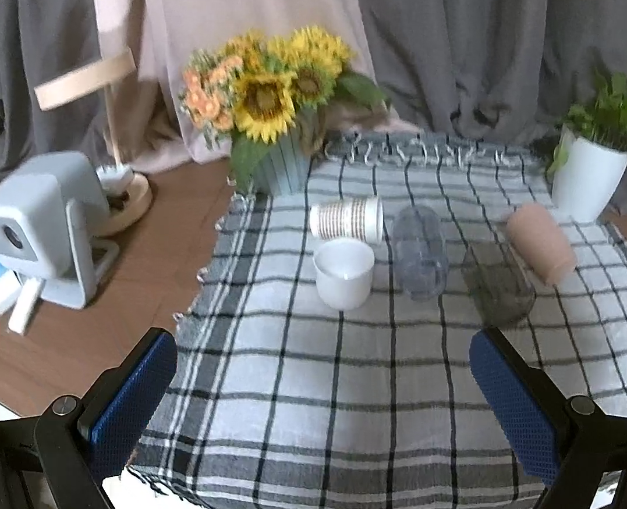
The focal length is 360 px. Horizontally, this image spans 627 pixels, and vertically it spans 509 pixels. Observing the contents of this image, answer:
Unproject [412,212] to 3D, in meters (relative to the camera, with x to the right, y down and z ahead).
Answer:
(0.154, -0.065, 0.542)

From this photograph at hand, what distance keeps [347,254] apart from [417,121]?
415 millimetres

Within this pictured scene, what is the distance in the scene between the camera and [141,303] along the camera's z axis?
0.44 meters

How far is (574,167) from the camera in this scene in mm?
465

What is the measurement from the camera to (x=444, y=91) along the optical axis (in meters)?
0.57

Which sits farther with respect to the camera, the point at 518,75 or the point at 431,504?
the point at 518,75

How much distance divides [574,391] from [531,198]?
0.39 m

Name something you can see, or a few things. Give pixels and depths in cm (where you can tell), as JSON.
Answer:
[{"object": "checked cloth", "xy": [357, 385], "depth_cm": 34.4}, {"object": "white cup", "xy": [344, 272], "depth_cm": 40.3}, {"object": "clear cup", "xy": [420, 261]}, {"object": "dark smoky glass", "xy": [497, 278]}, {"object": "sunflower vase", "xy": [278, 174], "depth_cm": 57.3}, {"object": "white plant pot", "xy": [587, 177], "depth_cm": 45.4}]

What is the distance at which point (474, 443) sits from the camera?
11.07 inches

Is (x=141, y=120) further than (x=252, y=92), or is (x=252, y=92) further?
(x=141, y=120)

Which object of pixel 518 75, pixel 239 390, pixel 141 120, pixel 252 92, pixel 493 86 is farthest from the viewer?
pixel 141 120

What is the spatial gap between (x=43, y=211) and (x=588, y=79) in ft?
2.91

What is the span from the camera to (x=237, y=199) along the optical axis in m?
0.60

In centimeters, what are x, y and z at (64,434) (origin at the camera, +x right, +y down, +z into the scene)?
(-5.4, 4.0, 5.7)

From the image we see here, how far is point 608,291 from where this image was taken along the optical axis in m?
0.39

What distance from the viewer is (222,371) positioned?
36.2 cm

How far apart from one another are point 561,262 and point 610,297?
0.12 meters

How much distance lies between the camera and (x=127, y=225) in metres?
0.56
